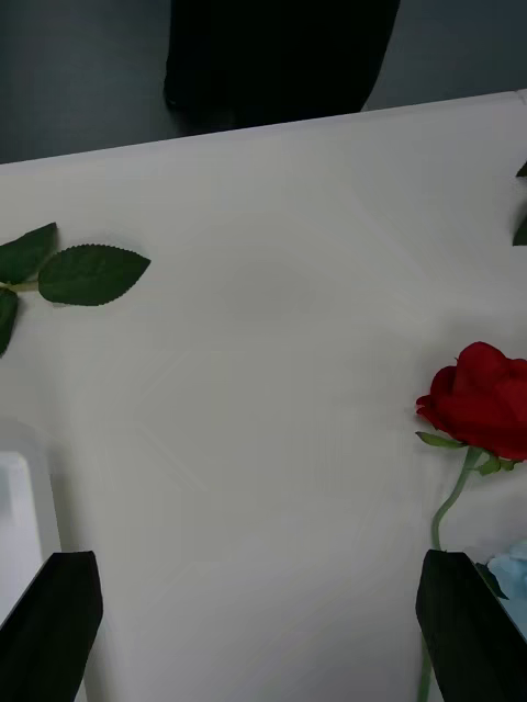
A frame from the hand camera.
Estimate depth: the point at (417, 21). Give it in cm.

135.1 centimetres

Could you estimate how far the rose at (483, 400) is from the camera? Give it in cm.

26.7 centimetres

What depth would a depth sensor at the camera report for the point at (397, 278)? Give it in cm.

33.5 centimetres

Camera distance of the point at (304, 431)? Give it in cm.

30.5 centimetres

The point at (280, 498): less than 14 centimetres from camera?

no

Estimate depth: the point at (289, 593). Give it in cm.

28.3 centimetres

